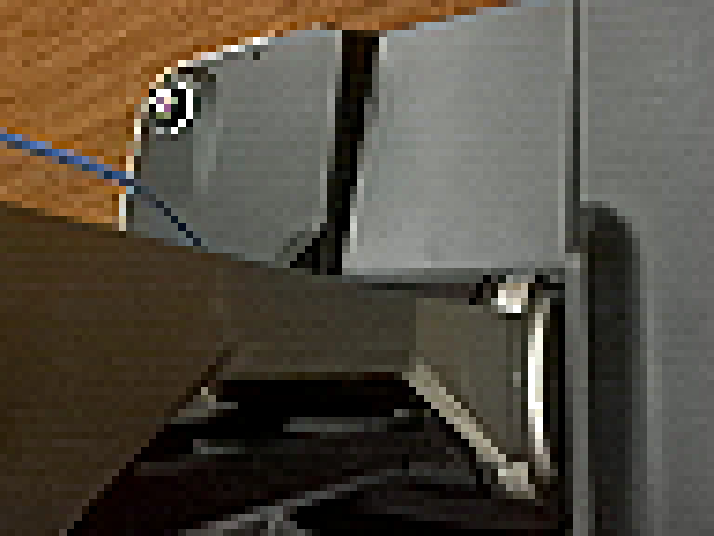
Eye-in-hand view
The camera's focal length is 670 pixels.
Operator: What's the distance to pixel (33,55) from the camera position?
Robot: About 1.065 m.
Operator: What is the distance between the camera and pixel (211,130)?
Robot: About 0.605 m.
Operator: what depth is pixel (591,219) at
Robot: About 0.416 m.
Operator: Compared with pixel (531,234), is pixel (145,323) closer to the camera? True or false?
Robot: True.
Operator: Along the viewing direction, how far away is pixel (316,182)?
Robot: About 0.535 m.
